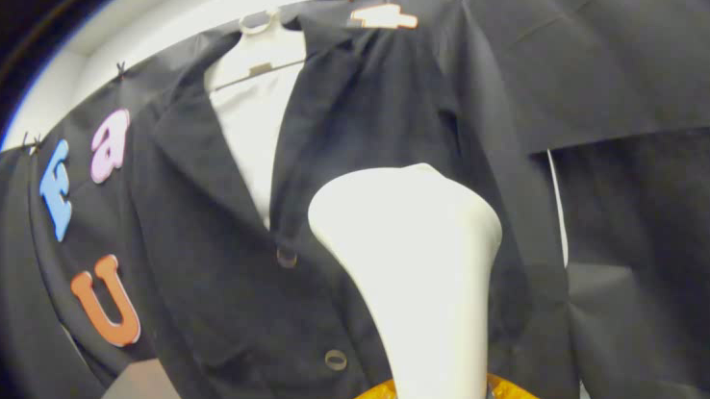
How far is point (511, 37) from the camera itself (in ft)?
2.242

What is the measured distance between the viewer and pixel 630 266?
0.528m

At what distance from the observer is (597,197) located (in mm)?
603

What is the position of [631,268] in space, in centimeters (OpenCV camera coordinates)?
(68.0, 17.2, 52.6)

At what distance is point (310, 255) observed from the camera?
28.2 cm

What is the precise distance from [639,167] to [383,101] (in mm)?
574

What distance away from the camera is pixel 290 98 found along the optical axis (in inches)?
11.82

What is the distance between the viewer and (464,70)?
0.877m

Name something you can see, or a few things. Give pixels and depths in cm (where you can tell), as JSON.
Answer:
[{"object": "white hanger", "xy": [259, 24]}, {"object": "dark jacket", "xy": [257, 269], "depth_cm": 27.5}, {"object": "white garment steamer", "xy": [425, 308], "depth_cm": 11.1}, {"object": "white shirt", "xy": [255, 125], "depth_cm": 30.5}]

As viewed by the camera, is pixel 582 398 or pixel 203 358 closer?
pixel 203 358

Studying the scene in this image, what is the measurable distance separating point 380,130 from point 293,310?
0.213m

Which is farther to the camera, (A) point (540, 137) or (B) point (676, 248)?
(A) point (540, 137)

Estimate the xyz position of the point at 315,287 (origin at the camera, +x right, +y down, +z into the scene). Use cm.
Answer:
(-4.0, 9.1, 27.6)

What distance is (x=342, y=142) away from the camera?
0.989 ft

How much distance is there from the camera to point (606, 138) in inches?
18.49

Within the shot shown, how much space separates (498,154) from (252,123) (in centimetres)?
73.5

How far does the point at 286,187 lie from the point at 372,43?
0.708 ft

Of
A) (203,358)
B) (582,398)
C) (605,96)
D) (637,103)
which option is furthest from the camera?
(582,398)
